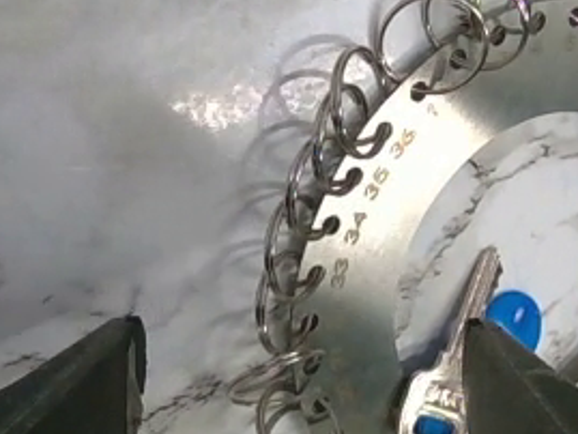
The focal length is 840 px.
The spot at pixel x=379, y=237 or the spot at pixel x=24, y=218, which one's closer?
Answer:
The spot at pixel x=24, y=218.
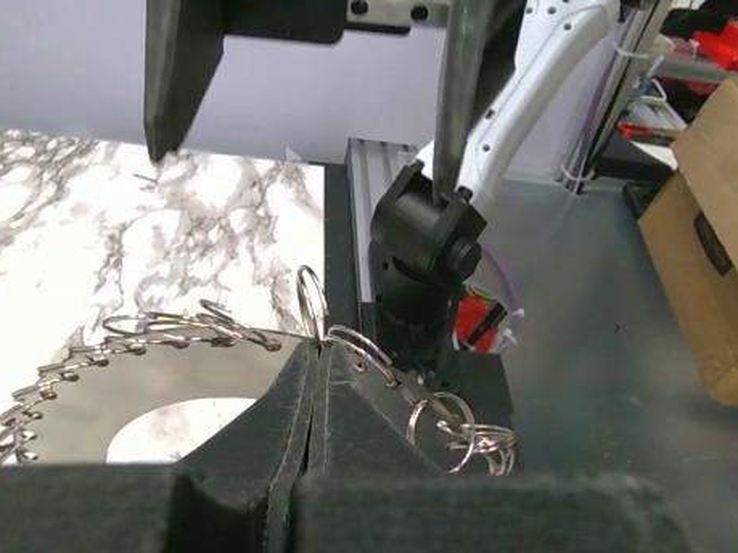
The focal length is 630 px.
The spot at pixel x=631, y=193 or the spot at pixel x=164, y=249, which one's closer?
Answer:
The spot at pixel x=164, y=249.
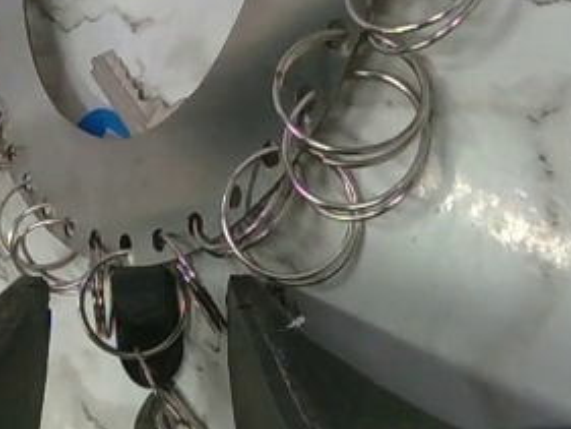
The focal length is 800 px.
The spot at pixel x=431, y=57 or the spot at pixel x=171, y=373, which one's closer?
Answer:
The spot at pixel x=431, y=57.
